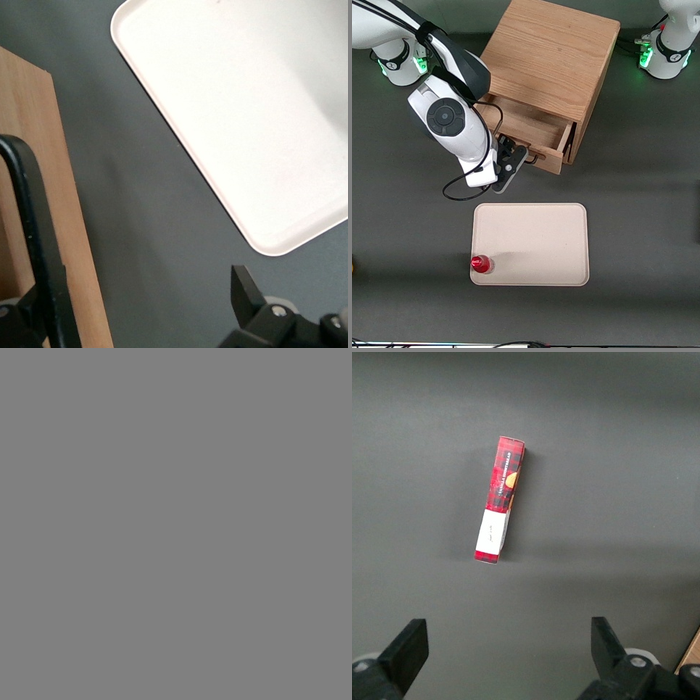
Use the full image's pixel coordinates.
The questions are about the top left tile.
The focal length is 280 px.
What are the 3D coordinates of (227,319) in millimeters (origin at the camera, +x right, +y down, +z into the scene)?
(74, 203, 389)

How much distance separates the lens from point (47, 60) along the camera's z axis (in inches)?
15.14

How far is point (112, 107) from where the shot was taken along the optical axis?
38.0cm

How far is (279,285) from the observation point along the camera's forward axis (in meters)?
0.376

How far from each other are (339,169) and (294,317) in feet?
1.028

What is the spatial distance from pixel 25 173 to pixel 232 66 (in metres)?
0.311

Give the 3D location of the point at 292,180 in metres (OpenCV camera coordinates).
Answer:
(0.150, 0.009, 0.361)

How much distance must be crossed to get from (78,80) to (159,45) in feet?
0.395

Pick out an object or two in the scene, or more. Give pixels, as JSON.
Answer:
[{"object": "black wire handle", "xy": [29, 218]}]

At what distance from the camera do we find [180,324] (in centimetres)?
39.7

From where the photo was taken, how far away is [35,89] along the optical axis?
20.6 centimetres

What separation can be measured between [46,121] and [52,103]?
26 millimetres

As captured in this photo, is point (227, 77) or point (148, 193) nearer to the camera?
point (227, 77)

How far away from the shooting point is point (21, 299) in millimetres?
107

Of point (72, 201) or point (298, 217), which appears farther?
point (298, 217)

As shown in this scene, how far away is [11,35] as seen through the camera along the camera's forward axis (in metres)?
0.387

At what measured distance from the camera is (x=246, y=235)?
0.371 m

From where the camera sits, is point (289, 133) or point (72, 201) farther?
point (289, 133)
